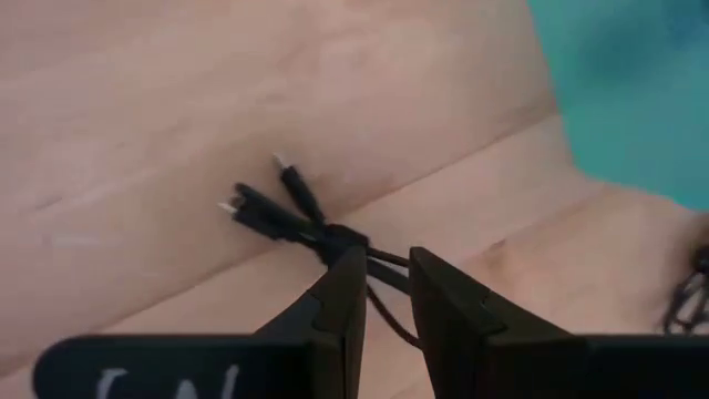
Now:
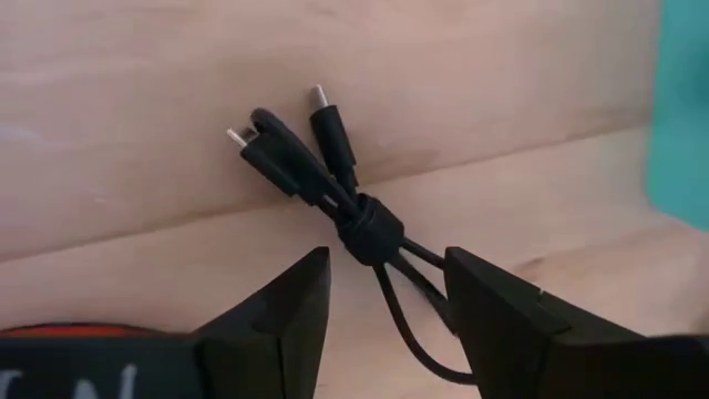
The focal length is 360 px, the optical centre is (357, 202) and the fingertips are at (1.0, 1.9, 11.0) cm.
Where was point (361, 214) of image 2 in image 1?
[330, 240]
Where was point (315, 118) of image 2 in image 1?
[283, 177]
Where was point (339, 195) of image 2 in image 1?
[309, 231]
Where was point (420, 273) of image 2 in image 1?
[401, 274]
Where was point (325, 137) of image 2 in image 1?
[293, 190]
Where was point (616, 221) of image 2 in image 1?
[559, 195]
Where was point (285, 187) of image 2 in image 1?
[270, 234]
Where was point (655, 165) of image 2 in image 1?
[576, 142]
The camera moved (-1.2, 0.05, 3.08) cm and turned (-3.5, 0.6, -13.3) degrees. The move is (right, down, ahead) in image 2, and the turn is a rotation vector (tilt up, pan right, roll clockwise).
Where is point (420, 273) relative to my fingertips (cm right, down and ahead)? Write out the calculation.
Same point in image 1: (401, 274)
Lens distortion: small
Corrected for the turn = (401, 274) rotated by (3.5, -0.6, 13.3) degrees = (382, 259)
Parallax in x = 382 - 420 = -38 px
Pixels from centre = 382 - 357 = 25 px
Depth = (focal length × move right - pixels from centre × move ahead) / parallax = (360 × (-1.2) - 25 × 3.08) / (-38) = (-432 - 77) / (-38) = -509 / (-38) = 13.4 cm
Right of the camera = (x - centre x) × depth / focal length = (420 - 357) × 13.4 / 360 = 2.3 cm
Down from the camera = (y - centre y) × depth / focal length = (273 - 202) × 13.4 / 360 = 2.6 cm
From the fingertips = (right, down, depth) - fingertips = (2.3, 2.6, 13.4) - (1.0, 1.9, 11.0) = (1.3, 0.7, 2.4) cm
Between the fingers? no
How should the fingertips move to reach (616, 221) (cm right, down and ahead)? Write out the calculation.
Same point in image 1: (559, 195)
Lens distortion: small
Corrected for the turn = (559, 195) rotated by (3.5, -0.6, 13.3) degrees = (553, 219)
Parallax in x = 553 - 616 = -63 px
Pixels from centre = 553 - 357 = 196 px
Depth = (focal length × move right - pixels from centre × move ahead) / parallax = (360 × (-1.2) - 196 × 3.08) / (-63) = (-432 - 603.68) / (-63) = -1035.68 / (-63) = 16.4 cm
Right of the camera = (x - centre x) × depth / focal length = (616 - 357) × 16.4 / 360 = 11.8 cm
Down from the camera = (y - centre y) × depth / focal length = (221 - 202) × 16.4 / 360 = 0.9 cm
From the fingertips = (right, down, depth) - fingertips = (11.8, 0.9, 16.4) - (1.0, 1.9, 11.0) = (10.8, -1.0, 5.4) cm
Between the fingers? no
